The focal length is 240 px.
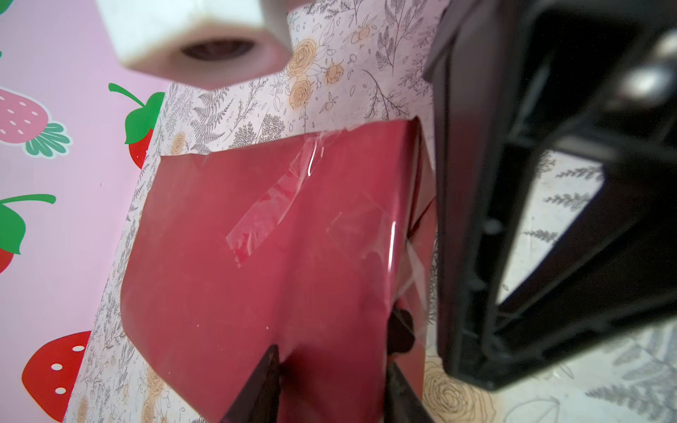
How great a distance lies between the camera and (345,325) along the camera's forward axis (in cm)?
7.9

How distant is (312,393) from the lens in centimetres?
8.3

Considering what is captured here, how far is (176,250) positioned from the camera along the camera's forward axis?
152mm

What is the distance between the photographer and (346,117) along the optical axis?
19.9 cm

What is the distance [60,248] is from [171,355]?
0.44m

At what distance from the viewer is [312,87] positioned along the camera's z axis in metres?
0.23

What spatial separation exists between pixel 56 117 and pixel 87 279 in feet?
0.83

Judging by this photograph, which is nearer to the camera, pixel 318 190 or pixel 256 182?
pixel 318 190

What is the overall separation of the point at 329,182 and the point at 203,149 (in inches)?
11.57

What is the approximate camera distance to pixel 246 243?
12.0cm

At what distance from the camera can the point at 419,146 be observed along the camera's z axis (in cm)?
8.0

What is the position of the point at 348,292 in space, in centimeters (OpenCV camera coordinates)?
(0.7, 2.2, 8.0)

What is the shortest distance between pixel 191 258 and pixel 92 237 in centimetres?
43.4

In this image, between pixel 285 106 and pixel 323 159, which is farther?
pixel 285 106

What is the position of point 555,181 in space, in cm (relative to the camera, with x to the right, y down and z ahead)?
(11.4, -1.9, 11.9)

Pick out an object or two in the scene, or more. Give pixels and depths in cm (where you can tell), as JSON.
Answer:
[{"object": "paper", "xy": [219, 311], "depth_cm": 12.2}, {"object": "clear tape strips", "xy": [270, 205]}]

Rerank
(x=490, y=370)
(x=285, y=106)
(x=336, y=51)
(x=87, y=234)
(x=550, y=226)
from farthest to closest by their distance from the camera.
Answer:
(x=87, y=234) → (x=285, y=106) → (x=336, y=51) → (x=550, y=226) → (x=490, y=370)

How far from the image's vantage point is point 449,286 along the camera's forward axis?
57mm
